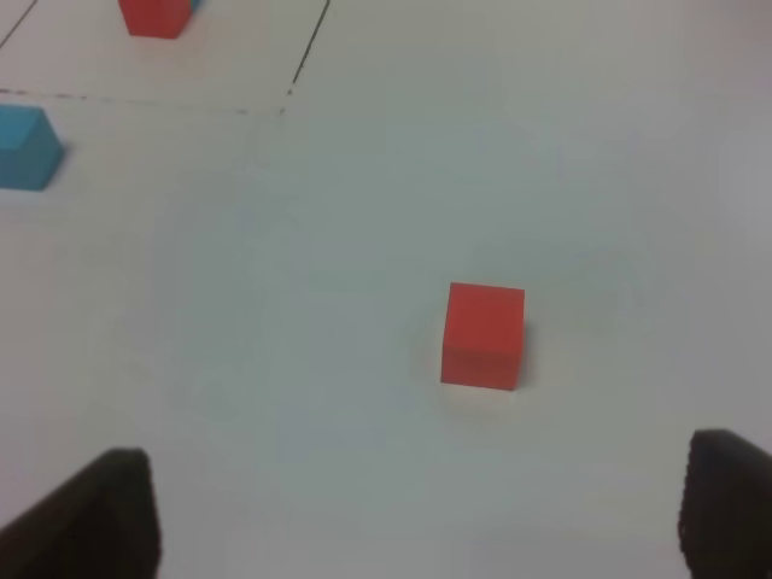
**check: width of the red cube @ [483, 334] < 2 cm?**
no

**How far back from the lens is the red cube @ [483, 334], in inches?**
14.7 in

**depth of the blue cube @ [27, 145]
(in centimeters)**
48.3 cm

